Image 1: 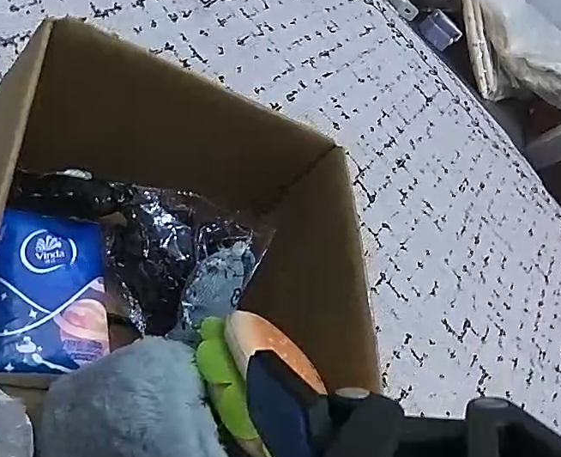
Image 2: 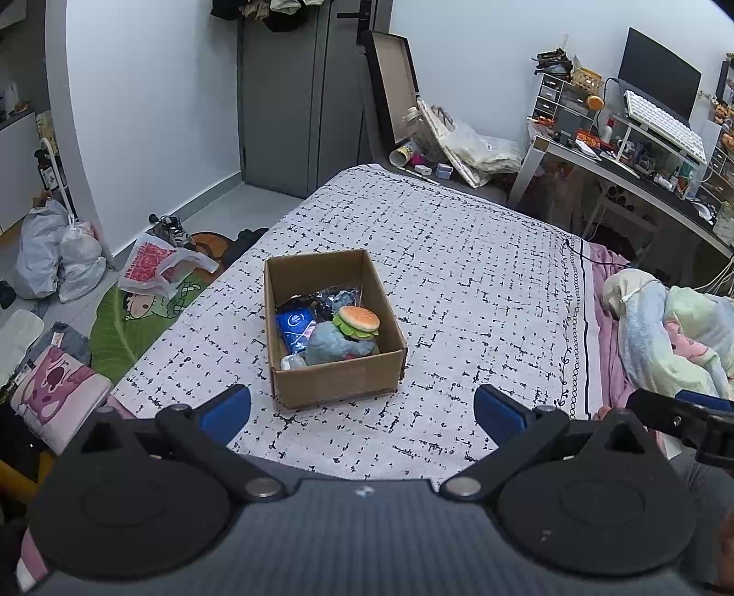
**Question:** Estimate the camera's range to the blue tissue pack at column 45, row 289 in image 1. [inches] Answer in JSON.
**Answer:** {"estimate_in": 9.5}

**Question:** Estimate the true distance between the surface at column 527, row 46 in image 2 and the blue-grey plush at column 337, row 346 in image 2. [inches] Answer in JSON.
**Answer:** {"estimate_in": 49.2}

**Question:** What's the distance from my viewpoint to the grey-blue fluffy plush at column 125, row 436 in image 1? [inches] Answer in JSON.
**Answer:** {"estimate_in": 7.1}

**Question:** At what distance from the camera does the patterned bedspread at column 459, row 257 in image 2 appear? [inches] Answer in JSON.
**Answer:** {"estimate_in": 26.3}

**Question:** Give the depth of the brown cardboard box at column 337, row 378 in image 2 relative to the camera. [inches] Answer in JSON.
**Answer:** {"estimate_in": 15.1}

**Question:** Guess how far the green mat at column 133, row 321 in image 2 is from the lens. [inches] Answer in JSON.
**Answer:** {"estimate_in": 40.0}

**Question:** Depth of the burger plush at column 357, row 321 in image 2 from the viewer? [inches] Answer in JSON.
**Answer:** {"estimate_in": 16.1}

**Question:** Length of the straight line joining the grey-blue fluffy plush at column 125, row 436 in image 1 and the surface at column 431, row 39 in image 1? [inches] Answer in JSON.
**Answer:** {"estimate_in": 32.6}

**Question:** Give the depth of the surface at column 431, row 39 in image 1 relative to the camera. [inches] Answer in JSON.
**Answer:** {"estimate_in": 35.0}

